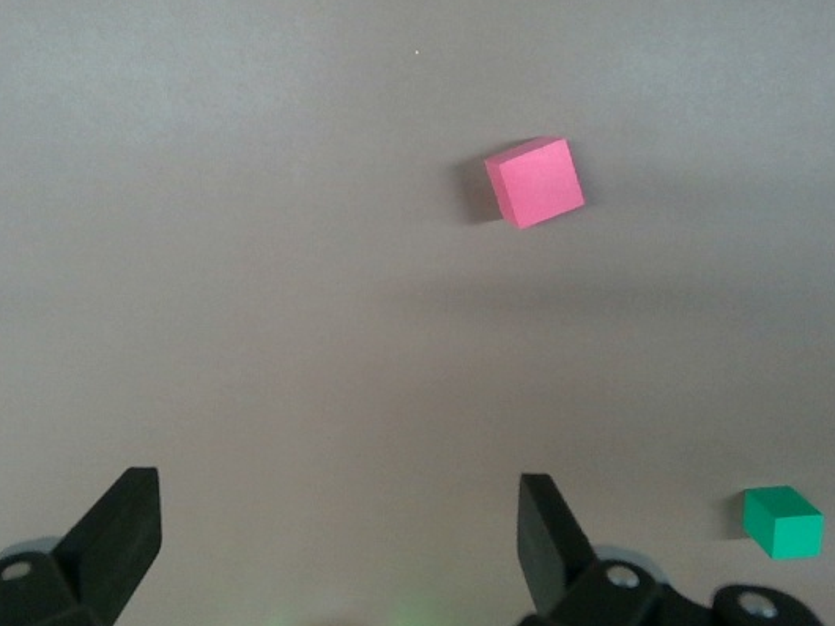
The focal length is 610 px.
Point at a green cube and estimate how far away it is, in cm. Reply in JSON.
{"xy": [785, 522], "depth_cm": 60.9}
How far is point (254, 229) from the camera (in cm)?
57.3
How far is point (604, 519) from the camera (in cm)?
66.0
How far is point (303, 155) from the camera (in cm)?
55.6
